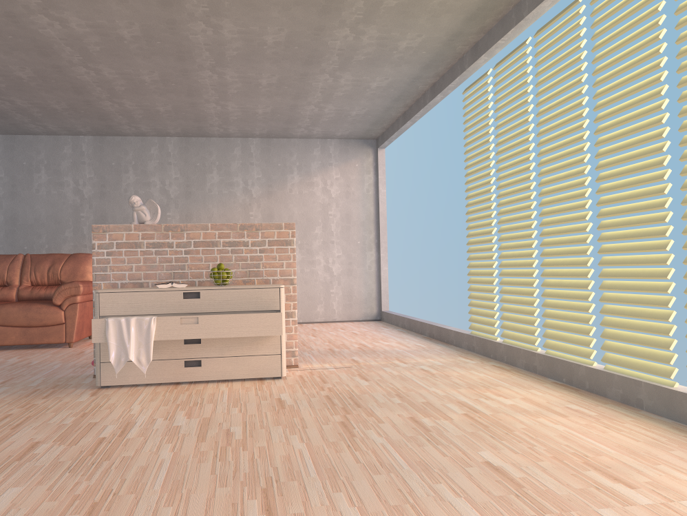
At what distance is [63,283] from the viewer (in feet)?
21.8

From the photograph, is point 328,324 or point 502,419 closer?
point 502,419

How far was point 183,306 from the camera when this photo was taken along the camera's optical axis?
387 cm

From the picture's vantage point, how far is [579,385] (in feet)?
11.4

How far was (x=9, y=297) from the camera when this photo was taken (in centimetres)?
644

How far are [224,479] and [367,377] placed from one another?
1966 millimetres

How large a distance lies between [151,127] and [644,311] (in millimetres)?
6054

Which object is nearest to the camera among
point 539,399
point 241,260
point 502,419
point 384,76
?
point 502,419

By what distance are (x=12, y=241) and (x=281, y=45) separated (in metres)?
4.77

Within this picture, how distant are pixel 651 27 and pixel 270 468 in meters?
2.57

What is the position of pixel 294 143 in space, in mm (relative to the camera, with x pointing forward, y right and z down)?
(8144, -657, -1525)

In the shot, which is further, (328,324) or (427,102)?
(328,324)

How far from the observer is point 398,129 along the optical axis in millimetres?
7174

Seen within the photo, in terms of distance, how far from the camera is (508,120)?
4.35m

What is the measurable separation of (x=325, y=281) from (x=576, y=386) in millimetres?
4963

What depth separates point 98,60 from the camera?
502 centimetres

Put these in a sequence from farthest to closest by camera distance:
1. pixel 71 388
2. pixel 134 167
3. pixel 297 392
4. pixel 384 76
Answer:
pixel 134 167, pixel 384 76, pixel 71 388, pixel 297 392

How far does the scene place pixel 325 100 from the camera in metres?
6.35

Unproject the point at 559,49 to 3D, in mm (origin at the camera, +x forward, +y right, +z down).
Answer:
(3647, 1288, -1241)

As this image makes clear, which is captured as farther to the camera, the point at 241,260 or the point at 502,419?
the point at 241,260

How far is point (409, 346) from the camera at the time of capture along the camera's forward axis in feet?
18.1

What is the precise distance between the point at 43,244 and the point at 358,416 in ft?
20.0

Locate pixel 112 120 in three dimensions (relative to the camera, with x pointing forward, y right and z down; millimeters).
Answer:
(6986, -2646, -1569)
